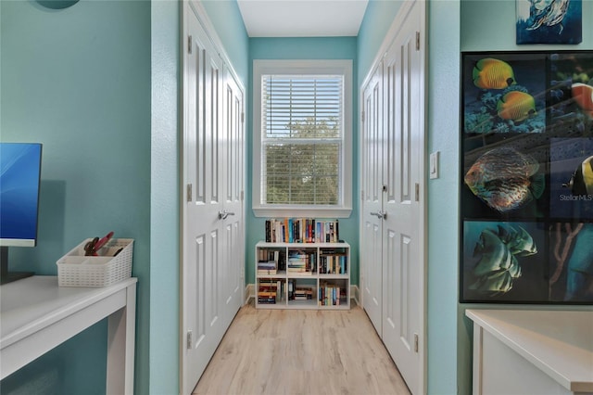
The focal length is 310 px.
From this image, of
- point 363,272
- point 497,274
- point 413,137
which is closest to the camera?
point 497,274

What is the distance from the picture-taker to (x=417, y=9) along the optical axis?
151 centimetres

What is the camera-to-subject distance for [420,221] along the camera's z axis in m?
1.46

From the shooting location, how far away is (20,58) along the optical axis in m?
1.19

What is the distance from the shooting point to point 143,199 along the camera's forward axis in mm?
1186

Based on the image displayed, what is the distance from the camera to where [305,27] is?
3.03 m

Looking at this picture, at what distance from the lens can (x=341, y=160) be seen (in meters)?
3.26

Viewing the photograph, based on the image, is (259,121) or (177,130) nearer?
(177,130)

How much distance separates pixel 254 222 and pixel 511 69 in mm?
2576

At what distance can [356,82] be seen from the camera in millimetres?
3189

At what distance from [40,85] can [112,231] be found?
24.7 inches

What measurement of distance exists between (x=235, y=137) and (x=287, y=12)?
1.25 m

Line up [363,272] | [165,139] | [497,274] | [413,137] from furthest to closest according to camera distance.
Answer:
[363,272] > [413,137] > [165,139] > [497,274]

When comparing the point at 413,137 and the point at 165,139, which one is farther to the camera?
the point at 413,137

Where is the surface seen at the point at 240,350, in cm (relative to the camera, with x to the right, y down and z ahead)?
(-38, 103, 207)

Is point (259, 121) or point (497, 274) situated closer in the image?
point (497, 274)

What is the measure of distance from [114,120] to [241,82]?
1.82m

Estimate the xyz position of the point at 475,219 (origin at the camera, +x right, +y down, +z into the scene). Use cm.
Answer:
(64, 8, 110)

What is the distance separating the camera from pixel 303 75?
3.23m

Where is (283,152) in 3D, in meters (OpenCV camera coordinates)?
(-0.14, -0.48, 3.28)

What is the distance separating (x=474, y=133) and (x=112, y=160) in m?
1.35

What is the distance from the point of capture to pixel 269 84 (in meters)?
3.27

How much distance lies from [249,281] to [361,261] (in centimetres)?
117
